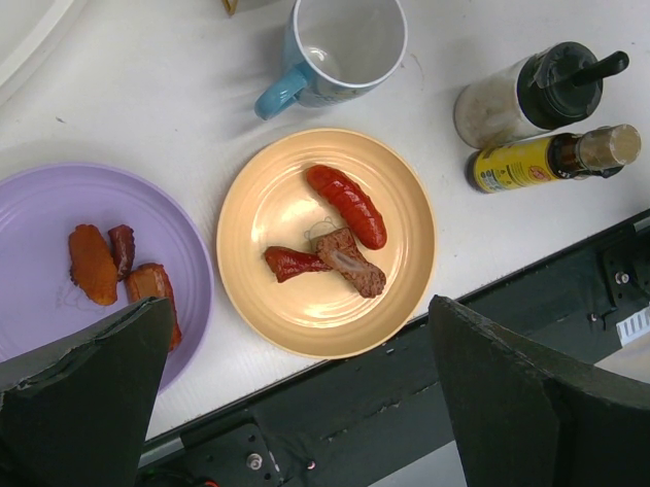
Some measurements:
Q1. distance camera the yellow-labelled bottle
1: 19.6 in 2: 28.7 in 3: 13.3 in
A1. 3

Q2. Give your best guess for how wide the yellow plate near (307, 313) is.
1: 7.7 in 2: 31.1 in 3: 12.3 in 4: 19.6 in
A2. 1

